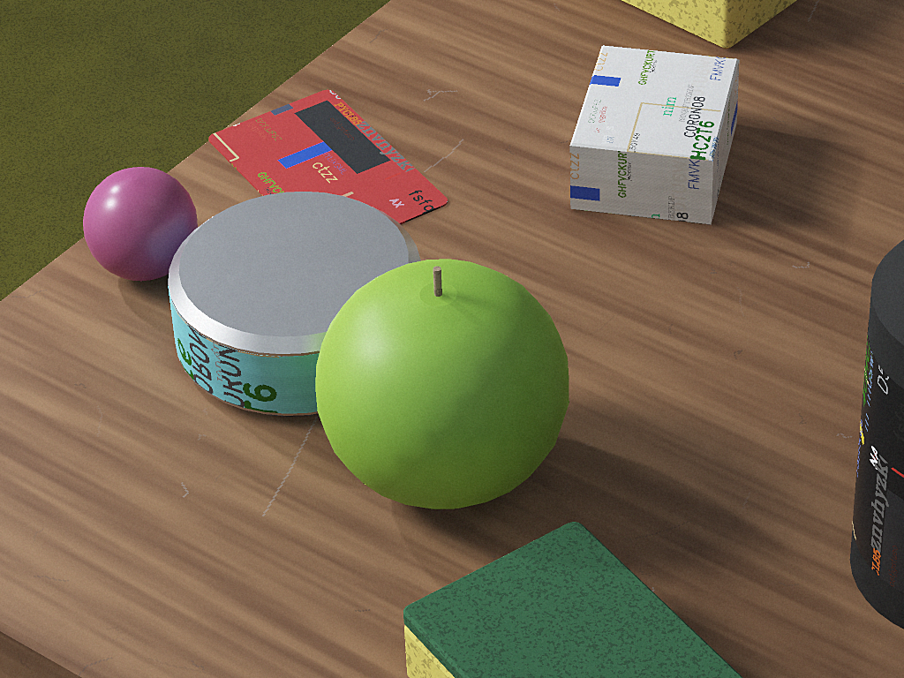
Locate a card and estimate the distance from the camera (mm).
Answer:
(327, 157), 1065 mm

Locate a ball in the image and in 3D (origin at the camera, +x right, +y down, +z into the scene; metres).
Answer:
(138, 222), at (-0.108, -0.040, 0.988)

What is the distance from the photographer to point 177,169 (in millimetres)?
1064

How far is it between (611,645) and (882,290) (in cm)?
12.9

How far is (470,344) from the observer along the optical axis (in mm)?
877

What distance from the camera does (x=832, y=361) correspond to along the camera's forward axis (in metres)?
0.97

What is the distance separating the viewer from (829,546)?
904 mm

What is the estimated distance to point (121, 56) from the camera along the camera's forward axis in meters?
2.45

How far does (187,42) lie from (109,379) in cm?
151.7

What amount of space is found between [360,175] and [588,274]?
0.10 meters

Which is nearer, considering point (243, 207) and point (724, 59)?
point (243, 207)

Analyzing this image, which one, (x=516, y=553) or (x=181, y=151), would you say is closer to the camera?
(x=516, y=553)

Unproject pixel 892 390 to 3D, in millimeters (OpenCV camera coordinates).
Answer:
(126, 15, 825)

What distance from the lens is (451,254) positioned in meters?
1.02

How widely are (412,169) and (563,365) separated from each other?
0.18m

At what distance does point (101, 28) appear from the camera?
2486mm

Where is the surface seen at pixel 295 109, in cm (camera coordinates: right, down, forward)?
(-5.9, -8.7, 108.9)

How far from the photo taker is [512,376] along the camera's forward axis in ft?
2.88

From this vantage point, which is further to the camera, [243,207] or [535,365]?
[243,207]
